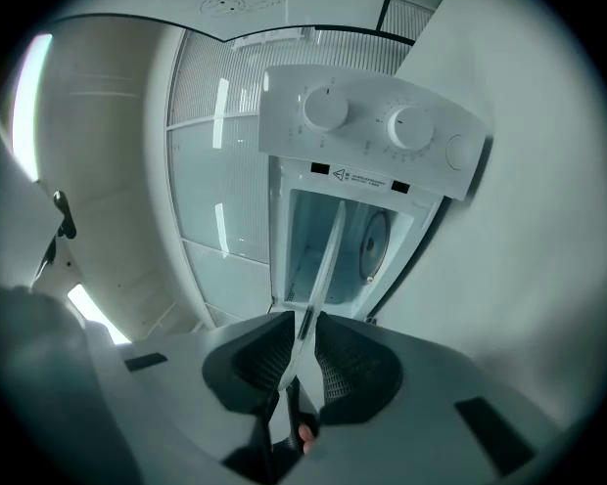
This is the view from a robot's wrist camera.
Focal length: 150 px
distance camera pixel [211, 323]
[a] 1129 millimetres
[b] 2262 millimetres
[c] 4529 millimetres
b
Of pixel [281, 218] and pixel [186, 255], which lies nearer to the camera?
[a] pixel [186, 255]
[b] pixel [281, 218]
b
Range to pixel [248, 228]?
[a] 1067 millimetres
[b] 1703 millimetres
a
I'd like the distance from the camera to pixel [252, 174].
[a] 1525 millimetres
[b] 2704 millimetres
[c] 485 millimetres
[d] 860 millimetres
d
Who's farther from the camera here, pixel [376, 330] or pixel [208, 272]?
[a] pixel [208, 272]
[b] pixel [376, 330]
a
